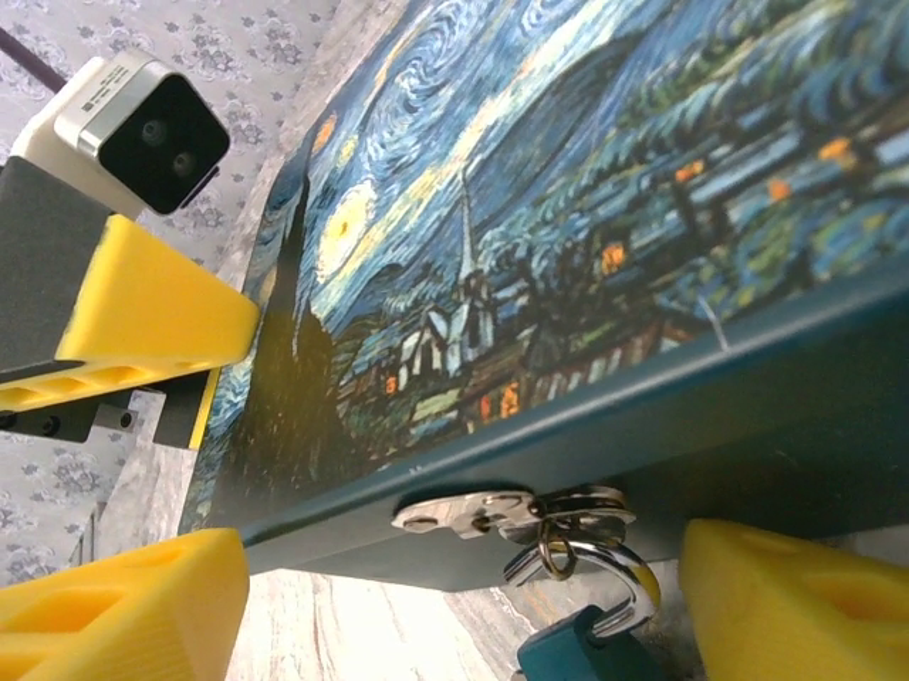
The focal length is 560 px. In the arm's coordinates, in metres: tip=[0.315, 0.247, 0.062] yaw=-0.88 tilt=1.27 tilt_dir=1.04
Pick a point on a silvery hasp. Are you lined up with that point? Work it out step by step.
Silvery hasp: pixel (476, 511)
Where the gripper would land if lowered straight down: (462, 550)
Offset right in the image ≈ 0.022 m
Offset up in the image ≈ -0.004 m
Image right, in the arm's axes = (cos(yaw), sin(yaw)) = (cos(-0.88), sin(-0.88)) = (0.637, -0.771)
Image up, in the arm's axes = (-sin(yaw), cos(yaw)) = (0.771, 0.637)
Move = offset right × image right + offset up × image up = 0.022 × (0.637, -0.771) + (-0.004) × (0.771, 0.637) = (0.011, -0.020) m
New position = tip + move = (0.315, 0.247) + (0.011, -0.020) = (0.326, 0.227) m
Distance to move = √(0.011² + (-0.020)²) = 0.023 m
Lined up (within 0.02 m)? 0.023 ≥ 0.02, so no
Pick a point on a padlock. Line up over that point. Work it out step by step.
Padlock: pixel (577, 656)
Where the gripper would land if lowered straight down: (462, 550)
Offset right in the image ≈ 0.003 m
Offset up in the image ≈ -0.014 m
Image right, in the arm's axes = (cos(yaw), sin(yaw)) = (cos(-0.88), sin(-0.88)) = (0.637, -0.771)
Image up, in the arm's axes = (-sin(yaw), cos(yaw)) = (0.771, 0.637)
Move = offset right × image right + offset up × image up = 0.003 × (0.637, -0.771) + (-0.014) × (0.771, 0.637) = (-0.009, -0.011) m
New position = tip + move = (0.315, 0.247) + (-0.009, -0.011) = (0.306, 0.236) m
Distance to move = √((-0.009)² + (-0.011)²) = 0.014 m
Lined up already (within 0.02 m)? 0.014 < 0.02, so yes
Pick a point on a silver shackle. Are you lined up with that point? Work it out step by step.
Silver shackle: pixel (634, 579)
Where the gripper would land if lowered straight down: (462, 550)
Offset right in the image ≈ 0.023 m
Offset up in the image ≈ -0.008 m
Image right, in the arm's axes = (cos(yaw), sin(yaw)) = (cos(-0.88), sin(-0.88)) = (0.637, -0.771)
Image up, in the arm's axes = (-sin(yaw), cos(yaw)) = (0.771, 0.637)
Move = offset right × image right + offset up × image up = 0.023 × (0.637, -0.771) + (-0.008) × (0.771, 0.637) = (0.008, -0.023) m
New position = tip + move = (0.315, 0.247) + (0.008, -0.023) = (0.323, 0.224) m
Distance to move = √(0.008² + (-0.023)²) = 0.024 m
Lined up (within 0.02 m)? 0.024 ≥ 0.02, so no
